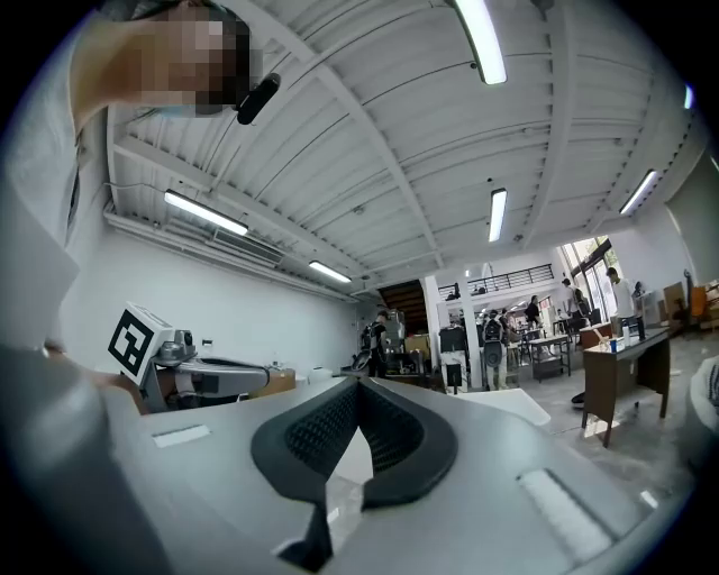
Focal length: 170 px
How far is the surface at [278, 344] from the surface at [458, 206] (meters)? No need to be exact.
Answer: Around 4.12 m.
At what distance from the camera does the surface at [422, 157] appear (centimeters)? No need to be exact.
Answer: Around 146 cm.
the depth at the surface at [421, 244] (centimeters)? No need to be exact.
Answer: Around 307 cm.
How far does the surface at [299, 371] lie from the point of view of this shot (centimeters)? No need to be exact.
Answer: Around 357 cm.
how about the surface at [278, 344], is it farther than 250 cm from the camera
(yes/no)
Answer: Yes.
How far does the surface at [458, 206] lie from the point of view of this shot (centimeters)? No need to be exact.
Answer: Around 209 cm.
